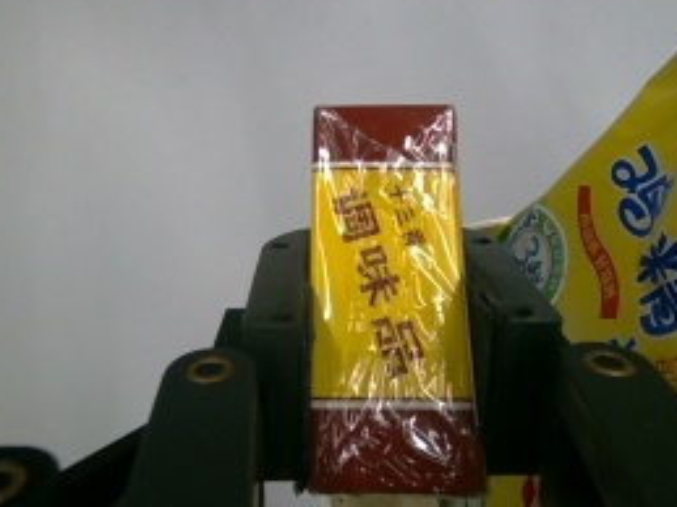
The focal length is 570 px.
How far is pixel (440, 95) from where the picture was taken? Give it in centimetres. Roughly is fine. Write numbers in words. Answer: Thirty centimetres
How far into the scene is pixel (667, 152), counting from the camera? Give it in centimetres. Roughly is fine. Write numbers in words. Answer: Thirteen centimetres
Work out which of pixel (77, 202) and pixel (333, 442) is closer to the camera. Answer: Pixel (333, 442)
